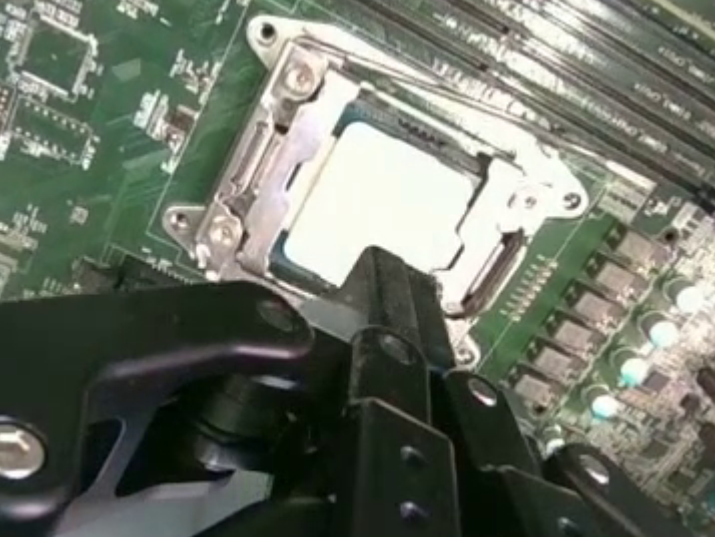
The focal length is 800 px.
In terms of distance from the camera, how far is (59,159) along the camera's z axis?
0.218m

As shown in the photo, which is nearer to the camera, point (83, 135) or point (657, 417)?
point (83, 135)

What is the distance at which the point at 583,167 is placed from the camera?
0.225 m

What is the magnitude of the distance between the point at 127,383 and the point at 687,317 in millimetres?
203

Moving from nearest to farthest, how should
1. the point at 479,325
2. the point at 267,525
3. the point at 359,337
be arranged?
1. the point at 267,525
2. the point at 359,337
3. the point at 479,325

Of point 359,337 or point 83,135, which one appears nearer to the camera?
point 359,337

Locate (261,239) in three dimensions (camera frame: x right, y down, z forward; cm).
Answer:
(-2.7, -0.8, 22.2)

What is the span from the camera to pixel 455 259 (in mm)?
226

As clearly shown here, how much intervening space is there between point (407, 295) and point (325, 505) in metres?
0.069

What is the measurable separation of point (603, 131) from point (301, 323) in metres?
0.137

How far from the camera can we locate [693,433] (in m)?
0.262

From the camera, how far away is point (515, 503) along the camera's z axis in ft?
0.308

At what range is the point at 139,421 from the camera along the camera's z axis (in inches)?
3.65

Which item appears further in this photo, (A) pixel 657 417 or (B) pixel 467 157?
(A) pixel 657 417

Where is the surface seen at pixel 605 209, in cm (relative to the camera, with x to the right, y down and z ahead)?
(7.1, -1.6, 23.0)

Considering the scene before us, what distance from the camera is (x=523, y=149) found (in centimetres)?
22.1

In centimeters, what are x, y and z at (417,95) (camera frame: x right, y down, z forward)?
(1.6, -4.5, 21.3)

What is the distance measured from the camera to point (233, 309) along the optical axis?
10.7 cm

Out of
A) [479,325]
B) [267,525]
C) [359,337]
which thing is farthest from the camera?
[479,325]

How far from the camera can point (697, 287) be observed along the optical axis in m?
0.234

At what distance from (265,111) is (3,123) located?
72 mm

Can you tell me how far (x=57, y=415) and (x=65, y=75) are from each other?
0.158m
